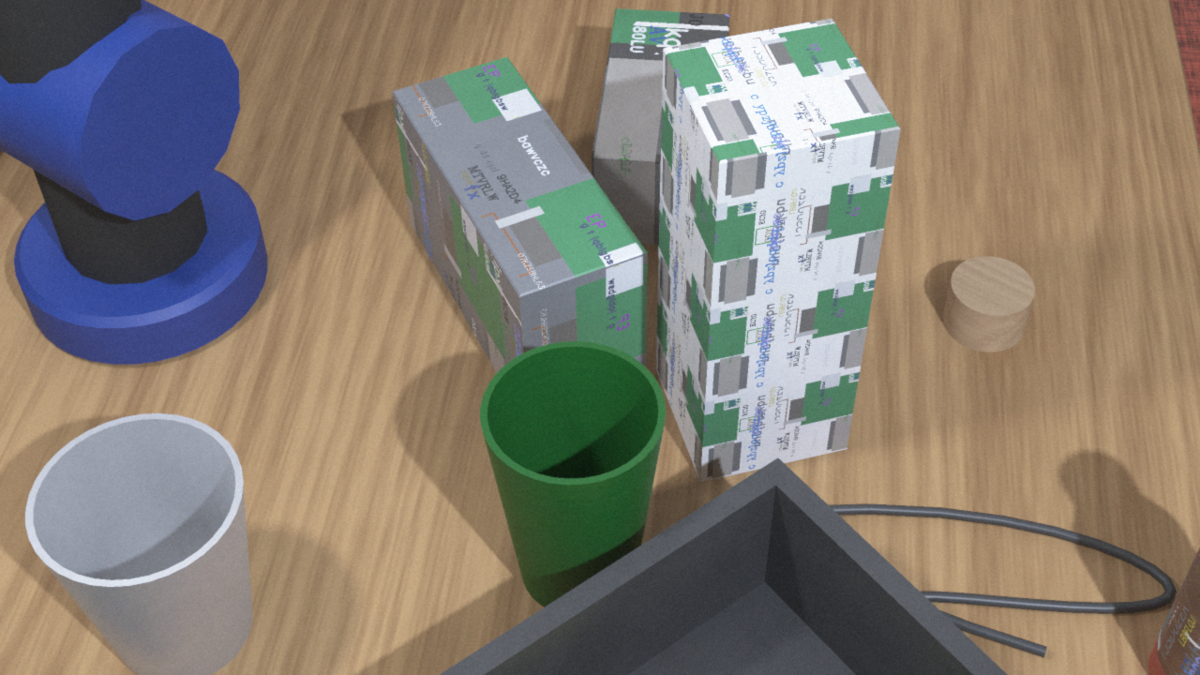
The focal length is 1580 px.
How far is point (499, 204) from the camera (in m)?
0.743
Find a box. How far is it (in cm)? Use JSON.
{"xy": [517, 217], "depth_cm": 73.7}
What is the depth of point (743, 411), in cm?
71.7
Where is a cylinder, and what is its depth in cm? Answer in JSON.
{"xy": [988, 304], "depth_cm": 78.8}
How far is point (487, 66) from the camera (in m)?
0.813
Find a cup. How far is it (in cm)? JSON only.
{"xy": [571, 437], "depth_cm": 69.4}
